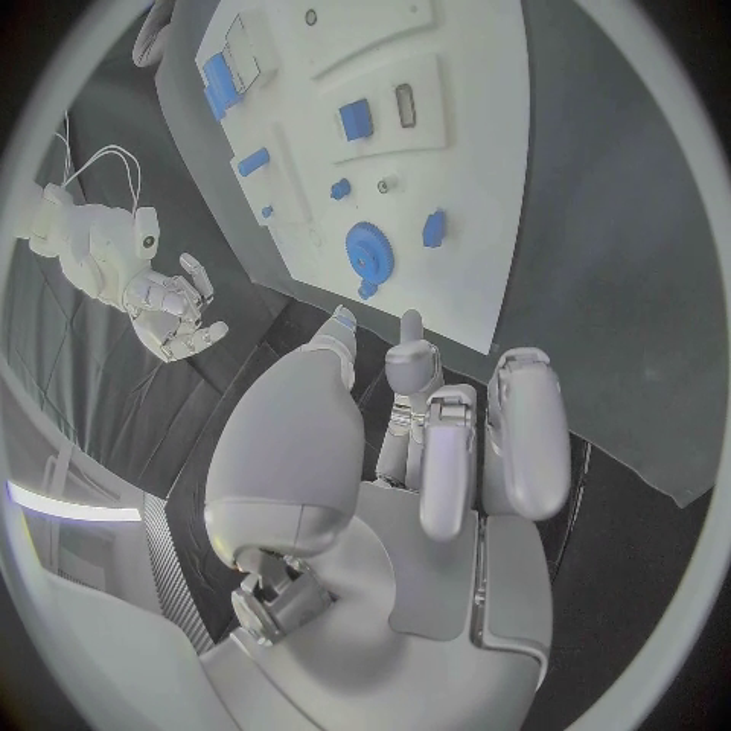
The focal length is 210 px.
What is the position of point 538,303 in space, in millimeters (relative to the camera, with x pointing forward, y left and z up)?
(131, -140, 42)

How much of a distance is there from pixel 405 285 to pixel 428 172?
10.5cm

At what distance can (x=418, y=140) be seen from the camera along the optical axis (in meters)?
0.103

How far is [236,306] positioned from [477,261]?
1.244 metres

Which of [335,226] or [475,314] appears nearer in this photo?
[475,314]

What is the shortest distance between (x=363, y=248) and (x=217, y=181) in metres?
0.421

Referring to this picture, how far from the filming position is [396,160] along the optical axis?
128 mm

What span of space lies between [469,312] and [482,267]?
44 mm

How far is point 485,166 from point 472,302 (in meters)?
0.097

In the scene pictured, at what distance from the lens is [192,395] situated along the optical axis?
917 millimetres

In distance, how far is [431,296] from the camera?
0.204m

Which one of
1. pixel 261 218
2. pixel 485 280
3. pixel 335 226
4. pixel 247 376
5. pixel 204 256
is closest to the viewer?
pixel 485 280

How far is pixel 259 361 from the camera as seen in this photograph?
1.037 meters

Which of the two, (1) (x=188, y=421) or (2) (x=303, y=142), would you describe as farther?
(1) (x=188, y=421)

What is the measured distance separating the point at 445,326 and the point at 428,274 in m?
0.053

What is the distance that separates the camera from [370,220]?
0.611 ft

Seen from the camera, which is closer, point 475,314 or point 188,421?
point 475,314

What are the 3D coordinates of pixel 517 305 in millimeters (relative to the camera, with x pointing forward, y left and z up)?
(147, -129, 43)

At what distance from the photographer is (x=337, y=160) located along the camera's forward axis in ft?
0.490

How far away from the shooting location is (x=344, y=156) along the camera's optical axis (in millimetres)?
142

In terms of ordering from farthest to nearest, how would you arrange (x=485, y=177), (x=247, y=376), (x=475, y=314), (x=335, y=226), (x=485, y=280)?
(x=247, y=376) → (x=335, y=226) → (x=475, y=314) → (x=485, y=280) → (x=485, y=177)

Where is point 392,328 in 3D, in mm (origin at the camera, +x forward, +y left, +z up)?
(293, -35, 46)

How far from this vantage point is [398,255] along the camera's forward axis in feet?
0.642
